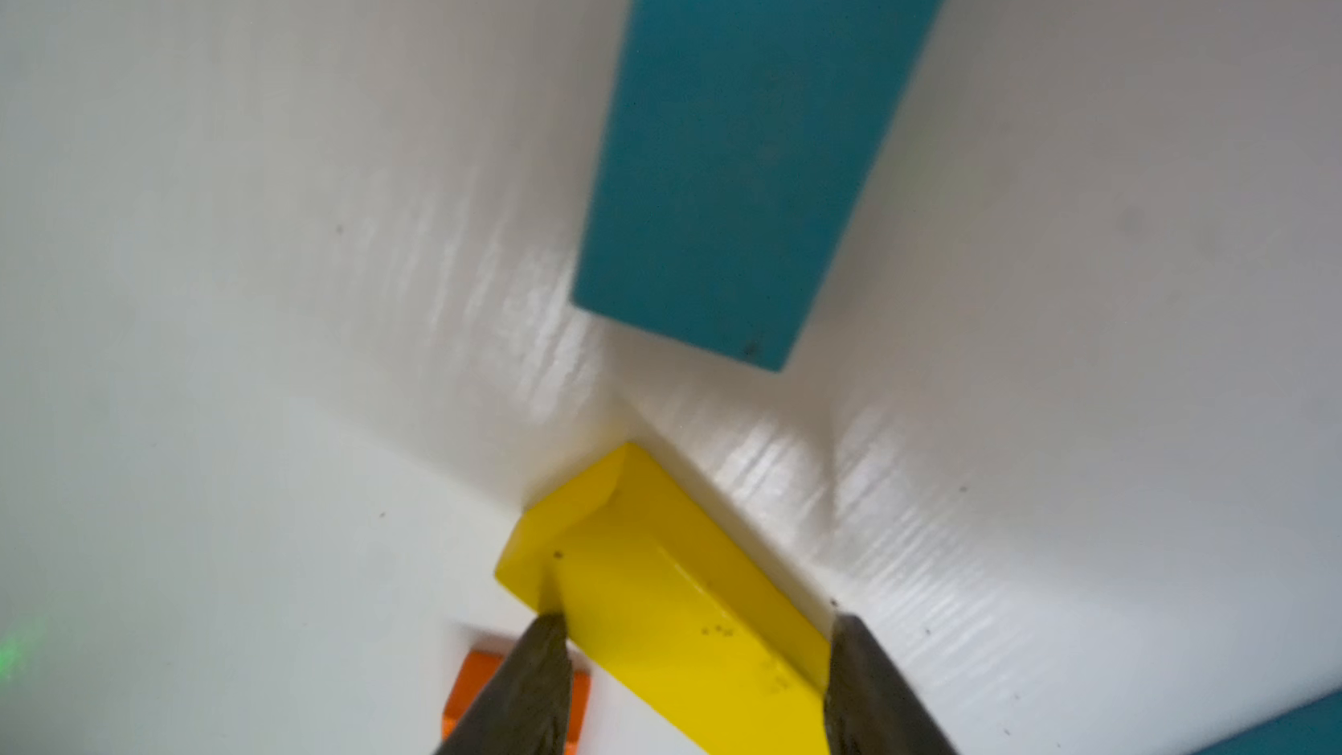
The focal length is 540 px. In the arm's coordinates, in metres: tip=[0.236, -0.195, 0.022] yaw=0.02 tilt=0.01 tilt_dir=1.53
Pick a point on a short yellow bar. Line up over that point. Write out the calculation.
Short yellow bar: at (646, 543)
Spot straight below the gripper: (699, 642)
Gap right in the image ≈ -0.009 m
Gap up in the image ≈ 0.021 m
Image right, in the arm's axes = (cos(yaw), sin(yaw)) = (cos(0.02), sin(0.02)) = (1.000, 0.020)
Image up, in the arm's axes = (-sin(yaw), cos(yaw)) = (-0.020, 1.000)
Move = gap right × image right + gap up × image up = -0.009 × (1.000, 0.020) + 0.021 × (-0.020, 1.000) = (-0.009, 0.021) m
New position = tip + move = (0.236, -0.195) + (-0.009, 0.021) = (0.227, -0.174) m
Distance to move = √((-0.009)² + 0.021²) = 0.023 m
Lined up to begin with (within 0.02 m)? 0.023 ≥ 0.02, so no
